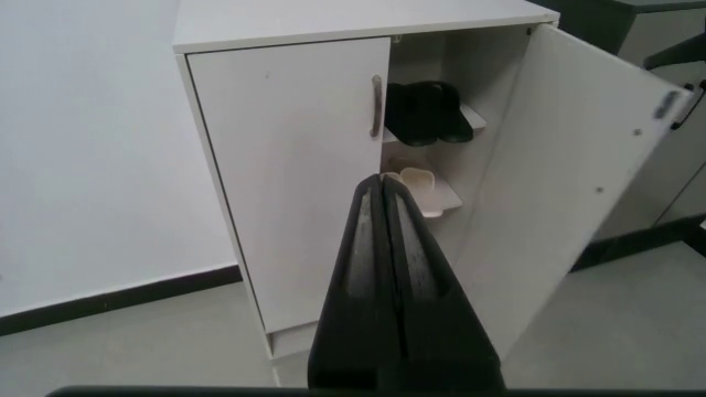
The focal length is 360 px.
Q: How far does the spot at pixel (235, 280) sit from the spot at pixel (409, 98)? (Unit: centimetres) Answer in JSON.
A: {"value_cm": 62.0}
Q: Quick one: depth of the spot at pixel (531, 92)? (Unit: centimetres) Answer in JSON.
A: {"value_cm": 49.0}
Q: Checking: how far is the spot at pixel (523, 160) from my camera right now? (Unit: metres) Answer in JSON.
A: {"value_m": 0.535}
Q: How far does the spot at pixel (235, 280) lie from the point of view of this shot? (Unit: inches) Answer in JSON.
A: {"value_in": 35.8}
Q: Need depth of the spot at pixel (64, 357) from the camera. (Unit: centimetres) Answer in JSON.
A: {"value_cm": 77.6}
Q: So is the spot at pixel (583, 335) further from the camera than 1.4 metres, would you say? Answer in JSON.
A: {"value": false}
